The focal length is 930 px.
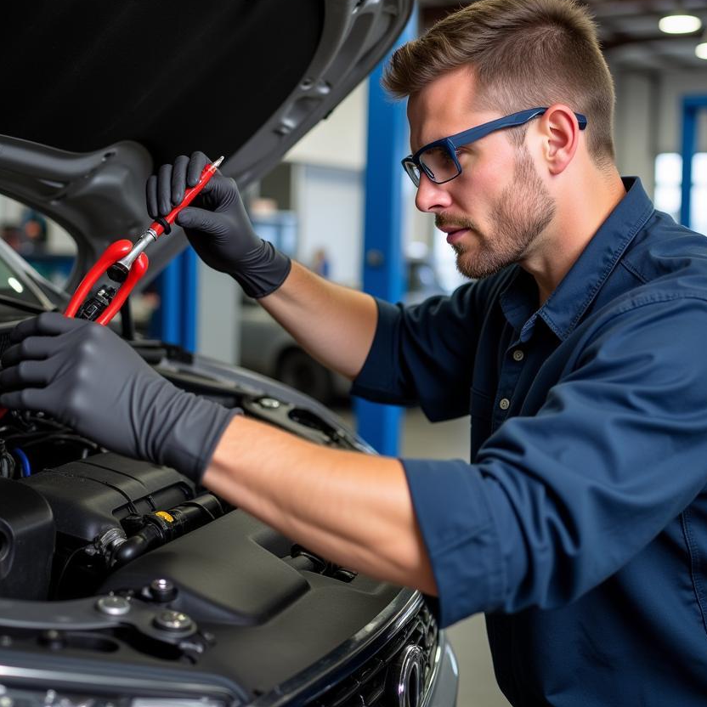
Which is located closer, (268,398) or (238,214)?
(238,214)

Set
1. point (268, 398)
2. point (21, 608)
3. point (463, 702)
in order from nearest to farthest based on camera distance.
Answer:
point (21, 608) < point (268, 398) < point (463, 702)

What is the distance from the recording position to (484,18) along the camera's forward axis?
141 centimetres

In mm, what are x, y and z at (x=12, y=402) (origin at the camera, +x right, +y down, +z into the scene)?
(-397, 57, 1087)

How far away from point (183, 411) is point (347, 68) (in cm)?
110

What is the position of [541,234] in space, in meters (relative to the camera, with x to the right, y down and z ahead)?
(0.29, -0.18, 1.40)

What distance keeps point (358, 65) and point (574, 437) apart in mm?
1198

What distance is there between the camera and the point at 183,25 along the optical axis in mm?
1557

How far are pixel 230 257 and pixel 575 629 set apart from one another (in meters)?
0.89

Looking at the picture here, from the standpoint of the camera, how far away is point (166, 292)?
4.33 metres

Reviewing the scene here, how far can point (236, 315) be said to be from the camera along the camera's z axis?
5.64 m

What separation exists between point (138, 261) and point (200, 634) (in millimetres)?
679

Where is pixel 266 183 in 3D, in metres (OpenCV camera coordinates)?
(-1.20, -2.35, 12.75)

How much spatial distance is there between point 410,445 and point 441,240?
1014cm

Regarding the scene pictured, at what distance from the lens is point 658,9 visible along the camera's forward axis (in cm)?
1097

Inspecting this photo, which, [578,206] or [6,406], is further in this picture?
[578,206]

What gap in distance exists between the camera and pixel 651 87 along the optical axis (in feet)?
50.9

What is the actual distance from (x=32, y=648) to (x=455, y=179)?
2.84 feet

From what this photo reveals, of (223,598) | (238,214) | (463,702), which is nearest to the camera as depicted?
(223,598)

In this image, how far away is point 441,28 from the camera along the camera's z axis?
1.45 metres

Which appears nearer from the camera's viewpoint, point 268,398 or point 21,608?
point 21,608

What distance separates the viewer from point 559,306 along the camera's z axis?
54.2 inches

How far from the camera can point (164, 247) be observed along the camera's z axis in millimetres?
2039
